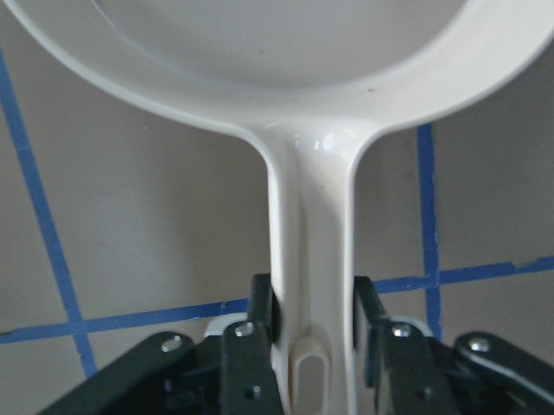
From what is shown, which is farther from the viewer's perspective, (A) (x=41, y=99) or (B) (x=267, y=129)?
(A) (x=41, y=99)

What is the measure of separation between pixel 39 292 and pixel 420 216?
0.248 metres

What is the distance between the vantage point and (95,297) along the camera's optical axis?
0.257 m

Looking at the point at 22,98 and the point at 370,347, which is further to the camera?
the point at 22,98

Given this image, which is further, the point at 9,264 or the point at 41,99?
the point at 9,264

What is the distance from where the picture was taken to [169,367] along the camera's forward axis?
0.096 m

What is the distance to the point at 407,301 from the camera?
26.5cm

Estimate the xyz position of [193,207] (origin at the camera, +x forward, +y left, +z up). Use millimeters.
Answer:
(251, 55, -1)

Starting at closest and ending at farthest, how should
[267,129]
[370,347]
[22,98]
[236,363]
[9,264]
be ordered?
[236,363] < [370,347] < [267,129] < [22,98] < [9,264]

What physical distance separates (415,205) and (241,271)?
119 millimetres

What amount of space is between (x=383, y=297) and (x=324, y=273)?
13.4cm

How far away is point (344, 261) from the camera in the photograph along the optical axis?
14.6cm

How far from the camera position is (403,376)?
0.285 feet

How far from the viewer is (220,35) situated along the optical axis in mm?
181

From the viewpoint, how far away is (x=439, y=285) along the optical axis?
265 mm

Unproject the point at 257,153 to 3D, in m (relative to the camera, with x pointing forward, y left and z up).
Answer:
(0.243, 0.014, 0.032)

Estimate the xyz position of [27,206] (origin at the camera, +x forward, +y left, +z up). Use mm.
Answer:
(242, 154, 0)

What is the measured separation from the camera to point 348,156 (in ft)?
0.473

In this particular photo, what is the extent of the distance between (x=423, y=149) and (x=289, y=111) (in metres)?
0.120

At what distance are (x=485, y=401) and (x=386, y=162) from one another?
171mm

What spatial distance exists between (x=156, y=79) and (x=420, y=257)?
19.4 centimetres

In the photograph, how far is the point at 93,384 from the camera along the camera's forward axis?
0.088m

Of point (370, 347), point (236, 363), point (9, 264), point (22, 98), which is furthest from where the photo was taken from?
point (9, 264)
